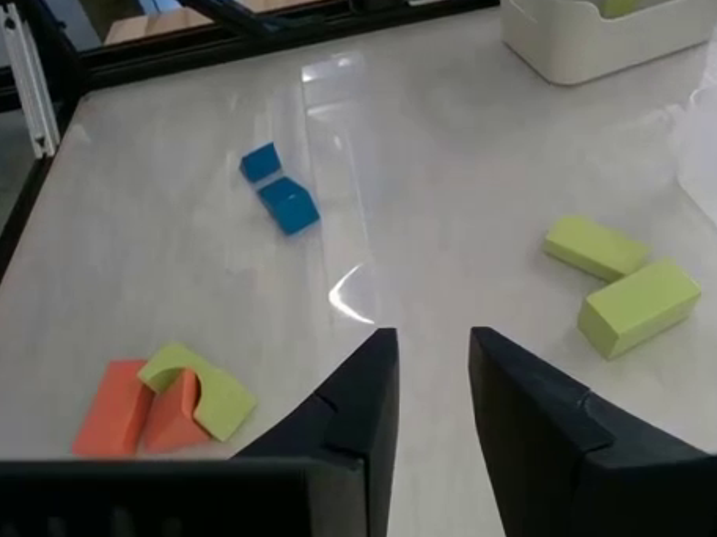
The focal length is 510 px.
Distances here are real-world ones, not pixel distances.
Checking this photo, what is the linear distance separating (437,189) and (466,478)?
0.221 m

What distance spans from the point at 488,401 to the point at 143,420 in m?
0.280

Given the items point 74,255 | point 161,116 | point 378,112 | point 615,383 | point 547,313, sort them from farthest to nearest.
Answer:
point 161,116 → point 378,112 → point 74,255 → point 547,313 → point 615,383

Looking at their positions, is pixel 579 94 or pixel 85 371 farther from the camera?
pixel 579 94

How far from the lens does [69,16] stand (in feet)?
1.937

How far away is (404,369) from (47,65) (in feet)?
1.728

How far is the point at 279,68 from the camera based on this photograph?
56.9cm

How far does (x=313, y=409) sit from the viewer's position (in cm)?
7.0

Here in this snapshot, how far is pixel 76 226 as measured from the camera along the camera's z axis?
45.6cm

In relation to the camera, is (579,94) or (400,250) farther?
(579,94)

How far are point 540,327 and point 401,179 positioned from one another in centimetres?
17.1

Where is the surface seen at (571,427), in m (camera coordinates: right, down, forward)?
(0.027, 0.020, 0.063)

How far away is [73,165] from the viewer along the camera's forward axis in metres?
0.519

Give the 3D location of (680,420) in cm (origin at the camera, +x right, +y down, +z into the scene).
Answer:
(17.3, 8.2, 26.1)

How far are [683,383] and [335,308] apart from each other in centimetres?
21.5

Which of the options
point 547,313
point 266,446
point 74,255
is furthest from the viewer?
point 74,255

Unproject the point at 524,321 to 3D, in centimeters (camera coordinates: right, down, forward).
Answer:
(10.5, 3.3, 31.6)

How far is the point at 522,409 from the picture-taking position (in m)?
0.074

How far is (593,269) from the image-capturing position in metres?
0.322

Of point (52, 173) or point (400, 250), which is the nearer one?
point (400, 250)

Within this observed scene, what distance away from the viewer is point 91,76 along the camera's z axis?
60.0 centimetres

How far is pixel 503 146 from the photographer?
42.0cm

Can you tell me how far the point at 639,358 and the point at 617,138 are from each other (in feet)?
0.661
